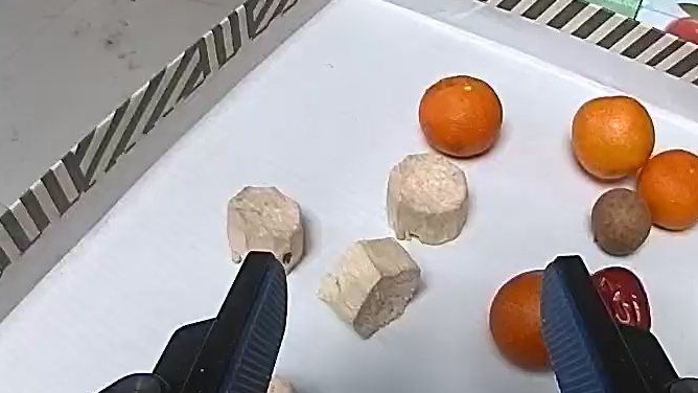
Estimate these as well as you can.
Input: If the image centre were the origin and the x-axis pointed left, would the brown round fruit at [619, 211]'s x value be positive or negative?
Output: Negative.
Input: If the left and right halves of the photo were swapped, would the brown round fruit at [619, 211] end up in the right half?
Output: No.
